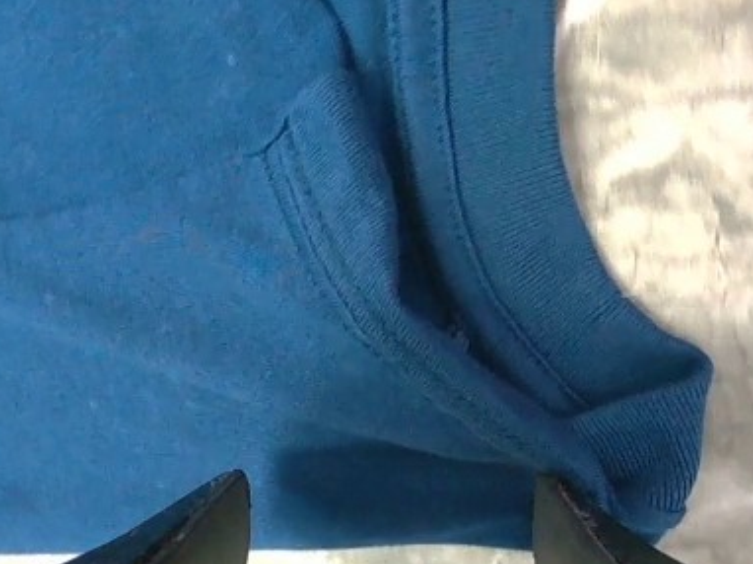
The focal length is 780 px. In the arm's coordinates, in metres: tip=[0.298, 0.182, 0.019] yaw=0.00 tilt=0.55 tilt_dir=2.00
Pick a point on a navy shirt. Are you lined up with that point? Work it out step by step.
Navy shirt: pixel (144, 213)
Spot straight below the gripper: (398, 478)
Offset right in the picture ≈ -0.048 m
Offset up in the picture ≈ 0.051 m
Picture right, in the arm's axes = (cos(yaw), sin(yaw)) = (cos(0.00), sin(0.00)) = (1.000, 0.000)
Picture up, in the arm's axes = (-sin(yaw), cos(yaw)) = (0.000, 1.000)
Move = offset right × picture right + offset up × picture up = -0.048 × (1.000, 0.000) + 0.051 × (0.000, 1.000) = (-0.048, 0.051) m
Goal = tip + move = (0.298, 0.182) + (-0.048, 0.051) = (0.250, 0.233) m
Distance to move = √((-0.048)² + 0.051²) = 0.070 m
Lined up (within 0.02 m)? 0.070 ≥ 0.02, so no
